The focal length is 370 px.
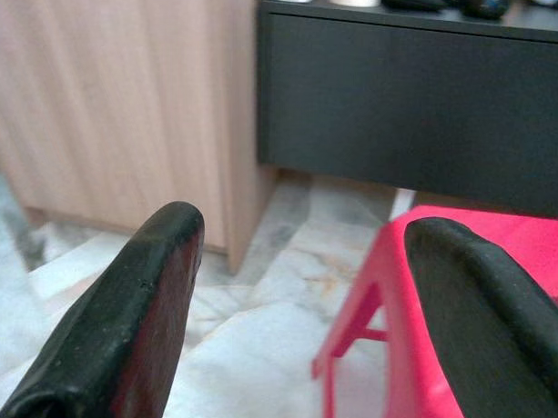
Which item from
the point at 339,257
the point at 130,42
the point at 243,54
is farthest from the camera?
the point at 339,257

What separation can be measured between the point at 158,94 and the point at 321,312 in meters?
0.553

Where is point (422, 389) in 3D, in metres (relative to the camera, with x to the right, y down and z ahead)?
(0.099, 0.125, 0.255)

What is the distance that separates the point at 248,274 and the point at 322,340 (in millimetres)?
235

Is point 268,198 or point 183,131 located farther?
point 268,198

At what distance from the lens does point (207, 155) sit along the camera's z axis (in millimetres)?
679

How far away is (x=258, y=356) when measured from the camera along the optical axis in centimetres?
73.4

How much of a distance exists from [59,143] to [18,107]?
0.094 metres

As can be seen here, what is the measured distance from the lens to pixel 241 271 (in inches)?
35.33

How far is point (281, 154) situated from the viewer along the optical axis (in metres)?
0.837

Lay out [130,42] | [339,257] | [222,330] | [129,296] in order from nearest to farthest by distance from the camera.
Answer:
[129,296]
[130,42]
[222,330]
[339,257]

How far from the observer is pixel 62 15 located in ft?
1.877

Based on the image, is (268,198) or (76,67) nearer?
(76,67)

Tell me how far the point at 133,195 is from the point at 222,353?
1.240 feet

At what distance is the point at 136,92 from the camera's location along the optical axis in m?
0.629

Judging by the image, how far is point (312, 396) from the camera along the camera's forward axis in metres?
0.678

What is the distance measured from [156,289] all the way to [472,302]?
5.9 cm

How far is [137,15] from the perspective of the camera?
0.542 m

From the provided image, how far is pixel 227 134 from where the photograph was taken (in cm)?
65.2

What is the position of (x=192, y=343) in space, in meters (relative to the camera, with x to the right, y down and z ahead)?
(-0.174, 0.272, 0.748)

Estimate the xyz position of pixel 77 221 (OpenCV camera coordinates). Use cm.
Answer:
(-50.5, 3.1, 92.8)

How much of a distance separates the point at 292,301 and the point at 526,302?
0.799 meters

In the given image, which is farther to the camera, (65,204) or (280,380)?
(65,204)
